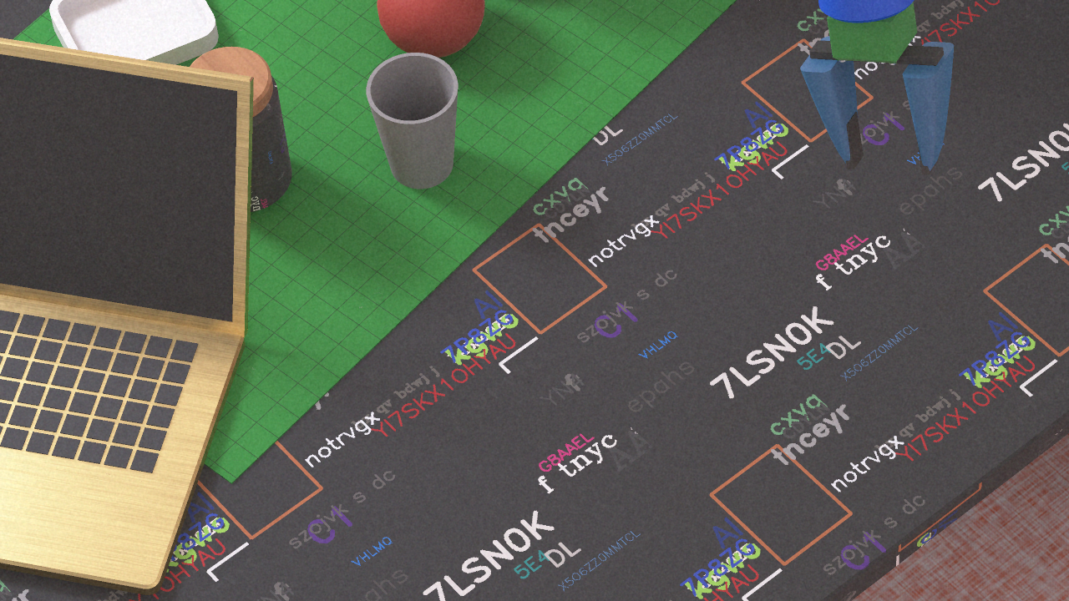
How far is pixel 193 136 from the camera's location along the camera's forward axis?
2.56 meters

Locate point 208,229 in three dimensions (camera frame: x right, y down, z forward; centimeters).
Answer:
(-22.7, -4.9, 258.8)

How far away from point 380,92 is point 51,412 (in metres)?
0.33

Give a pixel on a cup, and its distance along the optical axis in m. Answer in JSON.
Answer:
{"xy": [415, 117], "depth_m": 2.709}

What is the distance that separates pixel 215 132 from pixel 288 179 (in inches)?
6.14

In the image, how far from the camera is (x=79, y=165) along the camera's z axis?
8.494 feet

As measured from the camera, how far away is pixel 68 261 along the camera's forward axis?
8.618 ft

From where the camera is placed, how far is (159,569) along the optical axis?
2.51m

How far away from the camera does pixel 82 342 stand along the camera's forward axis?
8.606ft

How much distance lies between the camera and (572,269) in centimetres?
265.5

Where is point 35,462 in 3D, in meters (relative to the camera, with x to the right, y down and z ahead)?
(-0.345, 0.112, 2.567)

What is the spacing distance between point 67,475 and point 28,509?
0.04m

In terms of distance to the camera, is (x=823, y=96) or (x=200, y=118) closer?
(x=823, y=96)

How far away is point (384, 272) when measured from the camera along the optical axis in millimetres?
2661

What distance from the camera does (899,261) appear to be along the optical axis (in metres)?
2.64

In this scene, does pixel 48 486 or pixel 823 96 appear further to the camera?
pixel 48 486

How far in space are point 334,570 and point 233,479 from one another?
0.10 m

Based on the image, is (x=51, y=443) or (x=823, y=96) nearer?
(x=823, y=96)
